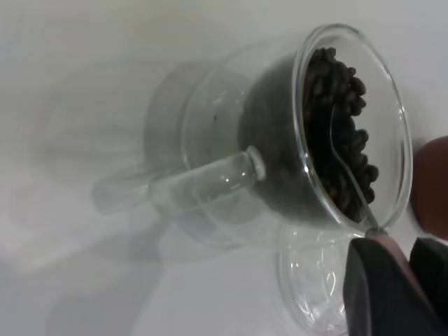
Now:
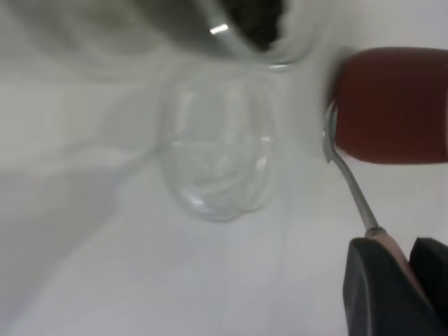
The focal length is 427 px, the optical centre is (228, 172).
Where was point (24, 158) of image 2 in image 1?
[184, 320]
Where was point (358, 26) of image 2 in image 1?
[413, 118]
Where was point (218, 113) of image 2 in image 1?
[313, 235]
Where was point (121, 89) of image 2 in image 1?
[239, 242]
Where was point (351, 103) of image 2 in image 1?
[426, 192]
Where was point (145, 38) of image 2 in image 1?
[249, 196]
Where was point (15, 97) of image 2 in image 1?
[173, 274]
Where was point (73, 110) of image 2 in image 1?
[210, 270]
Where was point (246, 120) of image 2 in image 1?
[337, 234]
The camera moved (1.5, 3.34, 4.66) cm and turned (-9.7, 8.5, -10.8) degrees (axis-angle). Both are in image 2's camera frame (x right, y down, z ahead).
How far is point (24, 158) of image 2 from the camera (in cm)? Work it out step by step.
Match in image 1: (184, 320)
Lens distortion: small
Corrected for the turn = (184, 320) rotated by (9.7, -8.5, 10.8) degrees = (102, 230)
Disparity in x = 102 - 24 = 78 px
Pixels from centre = 102 - 228 = -126 px
Depth = (focal length * move right - pixels from centre * move ahead) / disparity = (427 * 1.5 - (-126) * 4.66) / 78 = (640.5 - (-587.16)) / 78 = 1227.66 / 78 = 15.7 cm
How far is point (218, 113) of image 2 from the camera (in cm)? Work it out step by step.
Match in image 1: (313, 235)
Lens distortion: small
Corrected for the turn = (313, 235) rotated by (9.7, -8.5, 10.8) degrees = (242, 171)
Disparity in y = 171 - 113 = 58 px
Pixels from centre = 171 - 172 = -1 px
Depth = (focal length * move down - pixels from centre * move ahead) / disparity = (427 * 3.34 - (-1) * 4.66) / 58 = (1426.18 - (-4.66)) / 58 = 1430.84 / 58 = 24.7 cm
